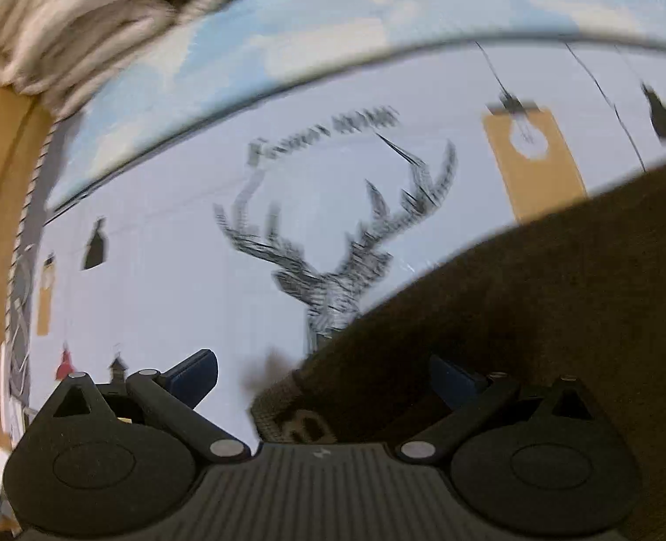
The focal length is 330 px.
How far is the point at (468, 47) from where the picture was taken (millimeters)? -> 220
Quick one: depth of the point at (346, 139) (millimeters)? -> 232
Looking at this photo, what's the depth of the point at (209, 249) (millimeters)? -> 250
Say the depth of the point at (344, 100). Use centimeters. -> 24.3
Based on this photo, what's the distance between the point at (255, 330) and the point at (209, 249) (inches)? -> 3.2
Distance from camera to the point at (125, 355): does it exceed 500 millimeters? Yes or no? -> no
